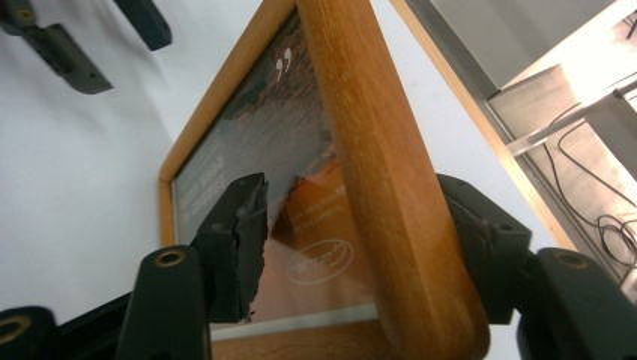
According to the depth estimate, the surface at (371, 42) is 82 millimetres from the camera.
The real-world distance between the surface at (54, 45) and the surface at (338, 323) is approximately 199 millimetres.
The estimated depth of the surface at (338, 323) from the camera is 77 millimetres.
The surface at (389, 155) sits 70 millimetres from the camera.
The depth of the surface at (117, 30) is 248 millimetres.
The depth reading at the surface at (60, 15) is 235 millimetres.
